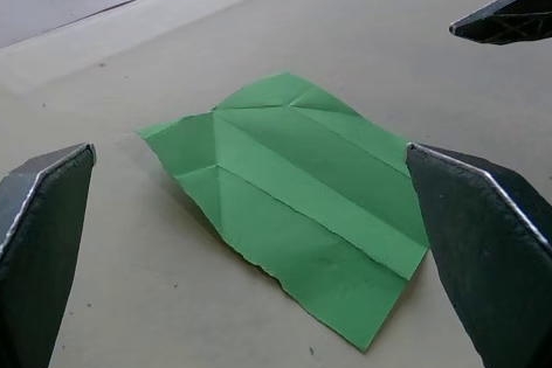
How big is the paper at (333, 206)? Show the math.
Physical size ~ 13.4 cm
Opposite edges: (216, 107), (412, 273)
Size in pixels = sqrt((412 - 216)**2 + (273 - 107)**2) = 257 px
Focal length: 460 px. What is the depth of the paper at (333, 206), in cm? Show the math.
Depth = focal length * physical size / size in pixels = 460 * 13.4 / 257 = 24.0 cm
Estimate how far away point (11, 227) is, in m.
0.066
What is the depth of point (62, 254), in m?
0.081
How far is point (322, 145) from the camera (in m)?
0.259
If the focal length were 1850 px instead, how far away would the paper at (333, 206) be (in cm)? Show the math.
Depth = focal length * physical size / size in pixels = 1850 * 13.4 / 257 = 96.5 cm
